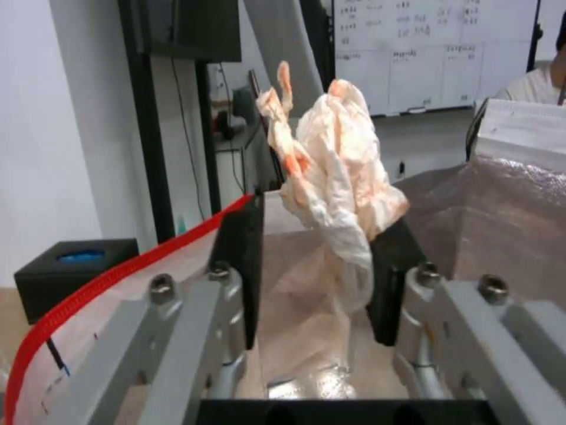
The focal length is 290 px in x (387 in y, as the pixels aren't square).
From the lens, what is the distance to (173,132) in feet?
3.32

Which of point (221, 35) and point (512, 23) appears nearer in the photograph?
point (221, 35)

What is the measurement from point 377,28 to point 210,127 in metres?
1.78

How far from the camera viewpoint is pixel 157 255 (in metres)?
0.16

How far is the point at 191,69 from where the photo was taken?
46.74 inches

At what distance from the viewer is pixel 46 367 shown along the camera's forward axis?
0.473 feet

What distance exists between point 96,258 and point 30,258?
0.805 ft

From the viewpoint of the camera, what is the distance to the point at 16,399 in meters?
0.14

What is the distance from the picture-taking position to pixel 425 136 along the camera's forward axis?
2750mm

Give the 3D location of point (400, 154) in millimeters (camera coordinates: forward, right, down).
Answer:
(2812, 1149, -416)

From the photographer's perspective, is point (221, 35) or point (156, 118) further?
point (221, 35)

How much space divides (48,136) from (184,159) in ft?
1.64

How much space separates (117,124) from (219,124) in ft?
3.81

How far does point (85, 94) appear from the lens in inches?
25.68

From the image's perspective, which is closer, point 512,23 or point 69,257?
point 69,257

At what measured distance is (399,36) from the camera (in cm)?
240.1

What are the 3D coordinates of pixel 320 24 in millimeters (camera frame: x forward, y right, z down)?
(1534, 196, -751)

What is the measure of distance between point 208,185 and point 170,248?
121.4cm

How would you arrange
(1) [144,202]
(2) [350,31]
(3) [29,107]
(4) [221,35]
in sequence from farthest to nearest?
(2) [350,31] > (4) [221,35] > (1) [144,202] > (3) [29,107]

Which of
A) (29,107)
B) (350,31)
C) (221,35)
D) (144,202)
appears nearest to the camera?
(29,107)

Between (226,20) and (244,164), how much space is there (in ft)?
2.50

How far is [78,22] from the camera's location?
0.63m

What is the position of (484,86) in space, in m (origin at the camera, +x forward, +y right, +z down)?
(2.542, 1.797, -0.835)
